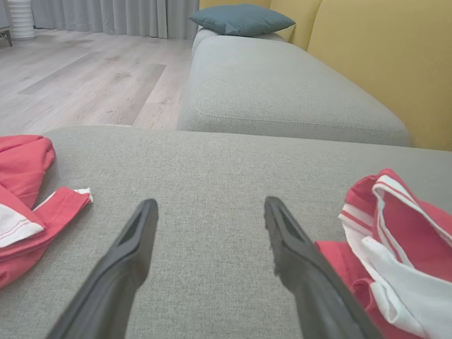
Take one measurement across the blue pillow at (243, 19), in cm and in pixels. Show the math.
Actual size ~ 64.7 cm
Opposite edges: (190, 16), (294, 23)
Apparent size = sqrt((294 - 190)**2 + (23 - 16)**2) = 104 px
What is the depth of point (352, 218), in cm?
21.4
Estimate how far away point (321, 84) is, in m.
0.75
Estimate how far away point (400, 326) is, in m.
0.16
